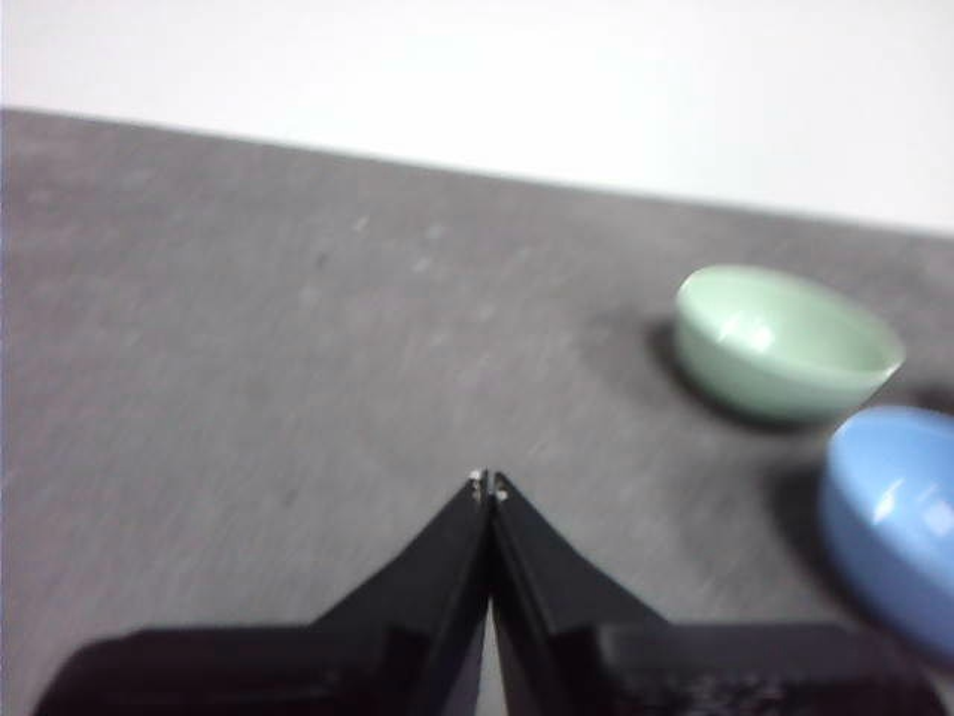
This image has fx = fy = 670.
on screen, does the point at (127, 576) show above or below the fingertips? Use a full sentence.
In the image, the point at (127, 576) is below the fingertips.
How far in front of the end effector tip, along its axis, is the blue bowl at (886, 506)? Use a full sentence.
The forward offset of the blue bowl at (886, 506) from the gripper's fingertips along the gripper's axis is 199 mm.
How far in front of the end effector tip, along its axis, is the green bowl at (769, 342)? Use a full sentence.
The forward offset of the green bowl at (769, 342) from the gripper's fingertips along the gripper's axis is 354 mm.
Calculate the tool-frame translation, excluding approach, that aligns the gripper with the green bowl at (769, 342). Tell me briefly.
Move 206 mm right and 90 mm down.
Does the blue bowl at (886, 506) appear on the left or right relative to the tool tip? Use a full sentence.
For alignment with the blue bowl at (886, 506), the direction of travel is right.
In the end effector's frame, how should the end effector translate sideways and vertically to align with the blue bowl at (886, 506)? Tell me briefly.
Shift 213 mm right and 130 mm down.
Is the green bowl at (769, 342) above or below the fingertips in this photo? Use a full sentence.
The green bowl at (769, 342) appears above the fingertips in the photo.
